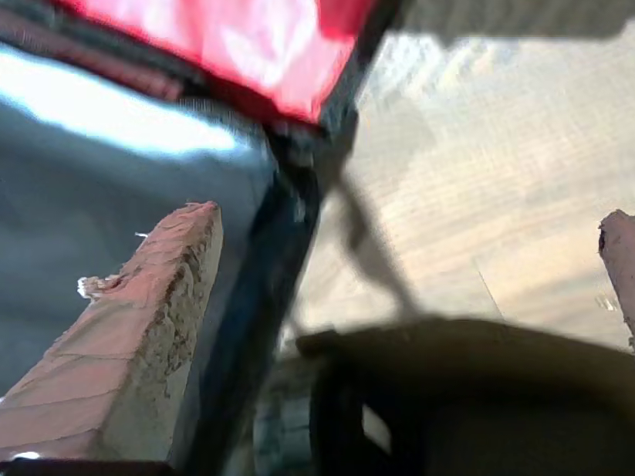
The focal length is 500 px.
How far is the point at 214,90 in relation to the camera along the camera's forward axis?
0.842 ft

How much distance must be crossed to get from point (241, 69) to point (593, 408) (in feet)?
1.342

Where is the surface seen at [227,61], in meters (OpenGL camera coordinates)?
(-0.042, 0.085, -0.248)

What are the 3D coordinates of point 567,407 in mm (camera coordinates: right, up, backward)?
(223, -152, -415)

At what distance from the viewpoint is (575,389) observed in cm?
43.8

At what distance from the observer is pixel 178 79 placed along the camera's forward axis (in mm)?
254

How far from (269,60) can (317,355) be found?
279 mm

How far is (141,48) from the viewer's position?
0.249 metres

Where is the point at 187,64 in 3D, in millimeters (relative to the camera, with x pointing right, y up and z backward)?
(-62, 84, -252)

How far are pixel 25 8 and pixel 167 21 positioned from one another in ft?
0.204

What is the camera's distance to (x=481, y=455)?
369 millimetres

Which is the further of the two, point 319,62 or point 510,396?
point 510,396

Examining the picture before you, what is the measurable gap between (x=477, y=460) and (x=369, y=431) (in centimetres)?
9.3

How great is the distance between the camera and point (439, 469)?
0.374 m

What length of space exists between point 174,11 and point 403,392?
1.148ft

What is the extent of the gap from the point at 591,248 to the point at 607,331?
0.101m

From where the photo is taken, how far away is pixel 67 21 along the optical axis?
0.244 m

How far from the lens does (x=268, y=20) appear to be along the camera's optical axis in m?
0.232

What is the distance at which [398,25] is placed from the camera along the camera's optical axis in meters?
0.253

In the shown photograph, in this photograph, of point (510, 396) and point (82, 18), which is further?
point (510, 396)
